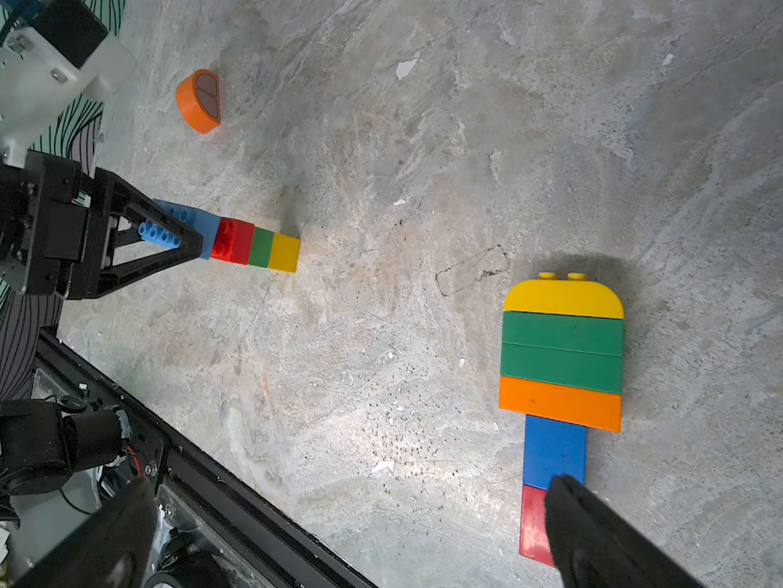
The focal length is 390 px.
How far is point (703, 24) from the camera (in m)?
0.24
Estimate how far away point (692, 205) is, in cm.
23.1
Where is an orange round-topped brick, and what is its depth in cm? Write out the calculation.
Pixel: (199, 91)
Edge pixels: (176, 101), (219, 101)
Size in pixels = 219 - 176 = 43 px
Physical size ~ 4.9 cm
Depth = focal length * physical size / size in pixels = 390 * 4.9 / 43 = 44.4 cm
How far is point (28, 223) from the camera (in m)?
0.20
